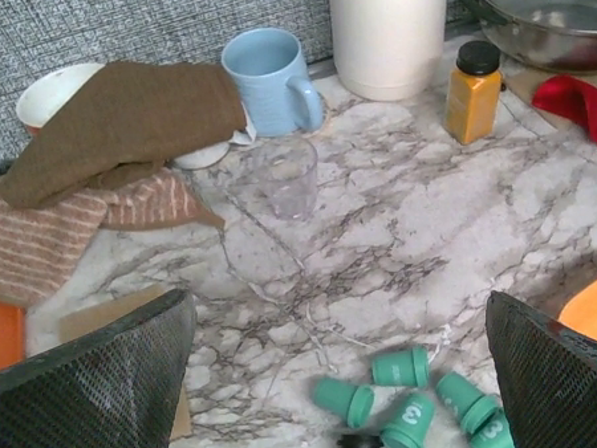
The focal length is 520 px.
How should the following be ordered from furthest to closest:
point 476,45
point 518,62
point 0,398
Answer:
point 518,62
point 476,45
point 0,398

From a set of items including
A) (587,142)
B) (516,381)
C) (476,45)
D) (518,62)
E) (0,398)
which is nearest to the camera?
(0,398)

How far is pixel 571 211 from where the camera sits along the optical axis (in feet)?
1.662

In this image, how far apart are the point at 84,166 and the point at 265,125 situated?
200mm

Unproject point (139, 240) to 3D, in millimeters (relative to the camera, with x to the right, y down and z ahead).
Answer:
(-165, 18, 561)

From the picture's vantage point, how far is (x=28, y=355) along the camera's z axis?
0.497 meters

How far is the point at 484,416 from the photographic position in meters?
0.376

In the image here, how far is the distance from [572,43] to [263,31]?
346 mm

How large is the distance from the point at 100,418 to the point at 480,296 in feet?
1.386

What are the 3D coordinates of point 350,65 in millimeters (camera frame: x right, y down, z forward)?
(63, -189, 623)

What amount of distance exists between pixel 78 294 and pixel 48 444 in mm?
485

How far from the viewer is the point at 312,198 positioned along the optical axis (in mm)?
536

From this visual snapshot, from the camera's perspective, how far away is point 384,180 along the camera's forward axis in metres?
0.565

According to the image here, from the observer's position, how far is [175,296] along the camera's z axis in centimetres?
14.0

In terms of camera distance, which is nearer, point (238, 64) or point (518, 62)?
point (238, 64)

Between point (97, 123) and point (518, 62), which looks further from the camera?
point (518, 62)

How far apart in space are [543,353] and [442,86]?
23.26 inches

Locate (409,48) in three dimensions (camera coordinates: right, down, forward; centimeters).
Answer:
(12.6, -19.8, 58.2)

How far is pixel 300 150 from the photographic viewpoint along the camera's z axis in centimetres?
56.5

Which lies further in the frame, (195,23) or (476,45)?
(195,23)

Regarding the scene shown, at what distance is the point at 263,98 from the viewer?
0.573m

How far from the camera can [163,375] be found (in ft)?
0.420

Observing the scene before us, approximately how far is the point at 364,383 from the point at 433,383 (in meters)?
0.058
